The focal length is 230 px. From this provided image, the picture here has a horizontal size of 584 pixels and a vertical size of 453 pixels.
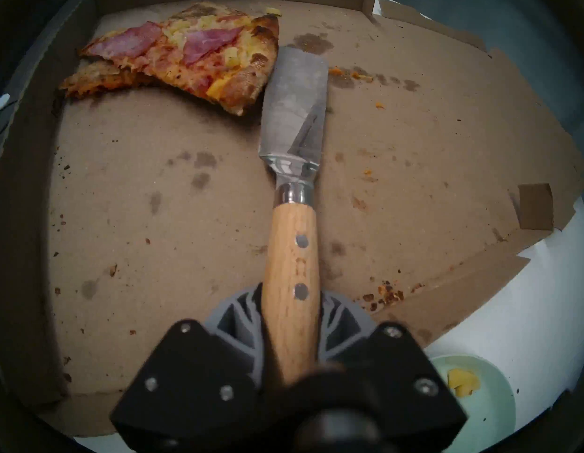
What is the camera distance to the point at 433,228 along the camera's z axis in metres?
0.175

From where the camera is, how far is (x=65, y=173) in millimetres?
126

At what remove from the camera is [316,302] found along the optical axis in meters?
0.100

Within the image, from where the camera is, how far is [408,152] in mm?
203

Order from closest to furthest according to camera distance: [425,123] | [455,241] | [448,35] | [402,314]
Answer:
[402,314]
[455,241]
[425,123]
[448,35]

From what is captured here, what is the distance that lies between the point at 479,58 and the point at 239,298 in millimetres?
680

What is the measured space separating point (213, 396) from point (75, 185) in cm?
15.8

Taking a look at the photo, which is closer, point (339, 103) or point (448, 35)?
point (339, 103)

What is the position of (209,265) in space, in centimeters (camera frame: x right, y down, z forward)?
(-4.7, 2.2, 12.8)

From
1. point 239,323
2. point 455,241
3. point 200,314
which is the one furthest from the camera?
point 455,241

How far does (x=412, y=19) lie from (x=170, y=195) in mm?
548

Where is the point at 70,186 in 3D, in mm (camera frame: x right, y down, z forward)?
(-145, -26, 124)

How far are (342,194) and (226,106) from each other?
0.342ft

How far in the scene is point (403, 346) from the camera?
0.069m

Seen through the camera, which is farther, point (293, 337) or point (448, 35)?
point (448, 35)

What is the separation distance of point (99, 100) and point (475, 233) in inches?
13.36

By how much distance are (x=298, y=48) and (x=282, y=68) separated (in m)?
0.104

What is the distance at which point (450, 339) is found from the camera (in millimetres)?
147

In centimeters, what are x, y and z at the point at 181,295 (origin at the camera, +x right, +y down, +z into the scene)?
(-6.0, 3.7, 11.9)

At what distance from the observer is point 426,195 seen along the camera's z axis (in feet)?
0.613

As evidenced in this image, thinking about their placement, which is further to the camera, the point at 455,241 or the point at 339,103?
the point at 339,103

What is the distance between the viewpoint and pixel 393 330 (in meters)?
0.077

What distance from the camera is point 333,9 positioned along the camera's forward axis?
300 millimetres
